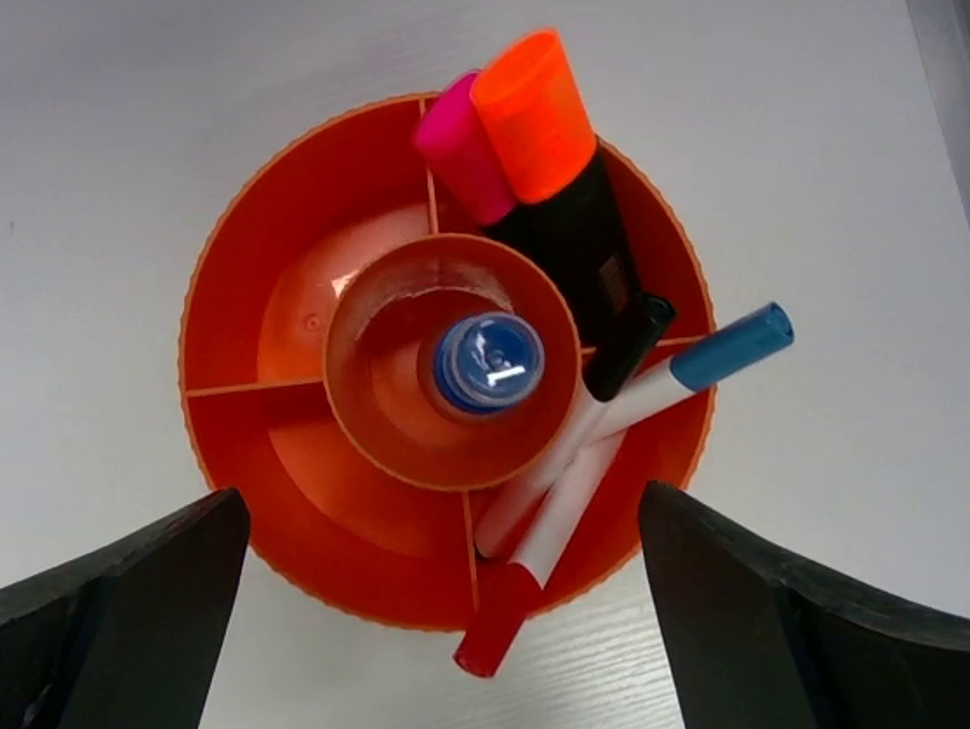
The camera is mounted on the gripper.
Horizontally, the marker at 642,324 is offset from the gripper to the right.
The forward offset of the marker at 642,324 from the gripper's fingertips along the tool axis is 5.2 cm.
